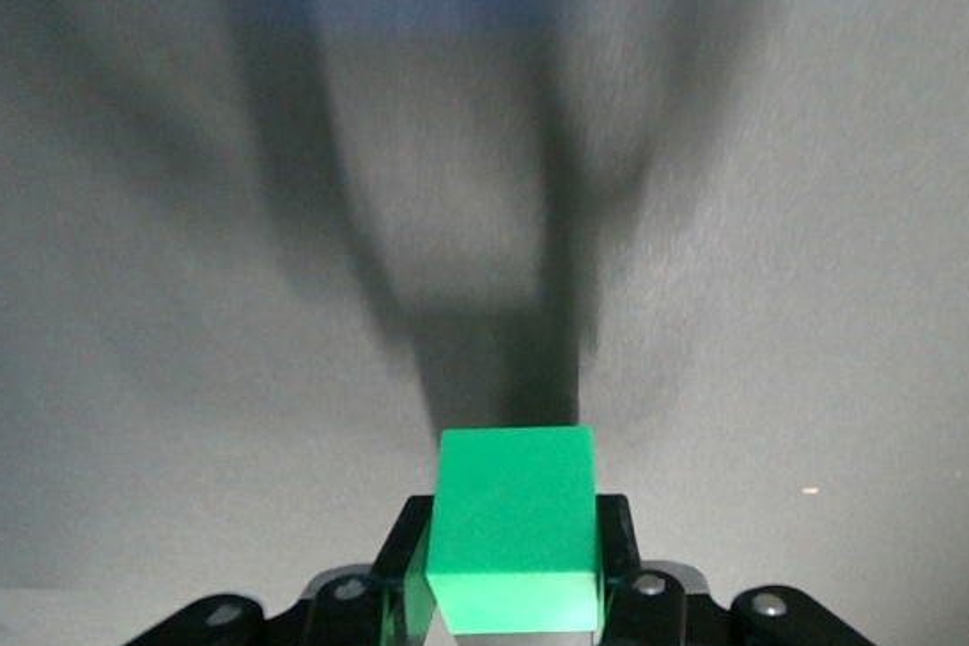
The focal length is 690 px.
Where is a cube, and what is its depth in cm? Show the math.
Location: (514, 531)
Endpoints: (509, 429), (514, 633)
Apparent span = sqrt((514 - 509)^2 + (633 - 429)^2) = 204 px
Actual span ≈ 4.4 cm
Distance from the camera = focal length * actual span / apparent span = 690 * 4.4 / 204 = 14.9 cm
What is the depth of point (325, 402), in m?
0.177
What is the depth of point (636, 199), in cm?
13.3
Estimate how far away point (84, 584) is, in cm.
25.3
